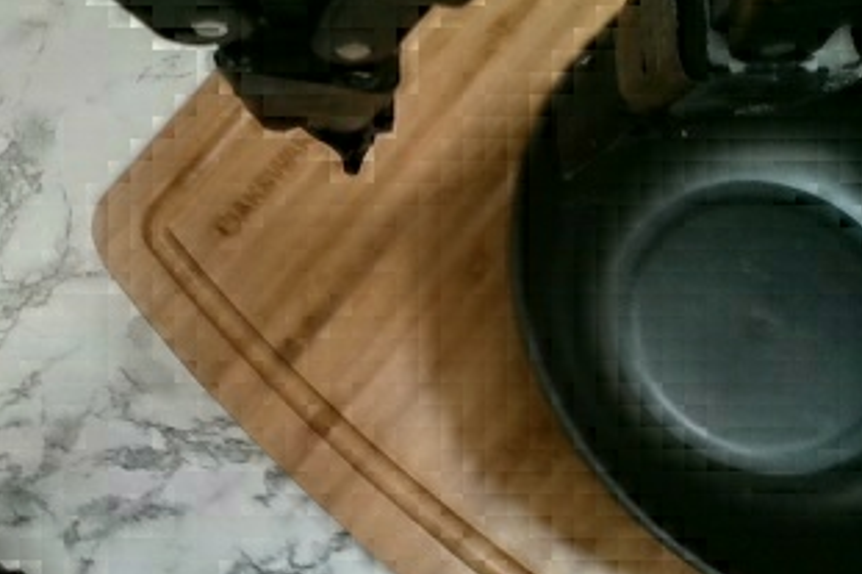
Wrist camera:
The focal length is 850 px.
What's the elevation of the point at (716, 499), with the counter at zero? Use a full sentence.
Relative to the counter, the height of the point at (716, 499) is 2.4 centimetres.
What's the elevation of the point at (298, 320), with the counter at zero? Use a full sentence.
Relative to the counter, the height of the point at (298, 320) is 1.8 centimetres.
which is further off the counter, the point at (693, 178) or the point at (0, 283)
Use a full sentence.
The one that's higher is the point at (693, 178).
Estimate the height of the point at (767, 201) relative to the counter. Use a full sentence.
Relative to the counter, the height of the point at (767, 201) is 1.7 centimetres.
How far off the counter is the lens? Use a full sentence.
The camera is 28.2 centimetres above the counter.
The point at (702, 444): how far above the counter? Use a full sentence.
The point at (702, 444) is 1.7 centimetres above the counter.
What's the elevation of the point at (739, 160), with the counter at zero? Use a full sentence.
Relative to the counter, the height of the point at (739, 160) is 2.1 centimetres.
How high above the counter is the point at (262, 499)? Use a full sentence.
Relative to the counter, the height of the point at (262, 499) is 0.0 centimetres.
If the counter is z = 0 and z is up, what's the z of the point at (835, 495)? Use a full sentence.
Relative to the counter, the height of the point at (835, 495) is 2.2 centimetres.
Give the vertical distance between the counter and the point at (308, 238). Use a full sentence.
The point at (308, 238) is 1.8 centimetres above the counter.
